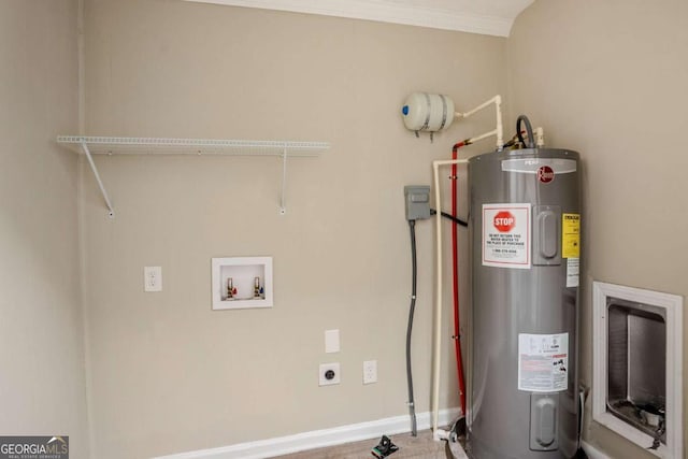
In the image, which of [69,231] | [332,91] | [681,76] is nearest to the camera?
[681,76]

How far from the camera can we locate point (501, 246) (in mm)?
1515

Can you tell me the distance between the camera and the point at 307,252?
6.01 ft

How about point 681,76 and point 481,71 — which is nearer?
point 681,76

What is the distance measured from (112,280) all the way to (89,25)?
3.98 feet

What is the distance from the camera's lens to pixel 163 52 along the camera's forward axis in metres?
1.66

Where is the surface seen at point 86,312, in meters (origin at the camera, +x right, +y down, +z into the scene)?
(-1.23, 0.39, 1.61)

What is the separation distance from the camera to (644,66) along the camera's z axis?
1.36 metres

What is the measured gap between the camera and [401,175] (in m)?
1.95

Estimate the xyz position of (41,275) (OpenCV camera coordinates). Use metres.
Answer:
(-1.17, 0.18, 1.31)

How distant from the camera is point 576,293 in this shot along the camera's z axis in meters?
1.53

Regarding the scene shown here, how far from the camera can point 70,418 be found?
4.83 feet

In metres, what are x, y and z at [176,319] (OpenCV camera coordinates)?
(-0.84, 0.45, 1.69)

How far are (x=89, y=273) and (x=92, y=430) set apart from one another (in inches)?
29.6

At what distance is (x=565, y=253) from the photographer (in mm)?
1478

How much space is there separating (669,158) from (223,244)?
1.95 meters

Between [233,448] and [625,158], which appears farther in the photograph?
[233,448]

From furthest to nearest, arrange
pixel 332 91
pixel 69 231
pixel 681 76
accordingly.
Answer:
pixel 332 91
pixel 69 231
pixel 681 76

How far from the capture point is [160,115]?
5.46 feet

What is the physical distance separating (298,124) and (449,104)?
0.85 m

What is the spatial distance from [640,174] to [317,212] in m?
1.44

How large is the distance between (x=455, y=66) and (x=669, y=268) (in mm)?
1462

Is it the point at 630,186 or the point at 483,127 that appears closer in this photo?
the point at 630,186
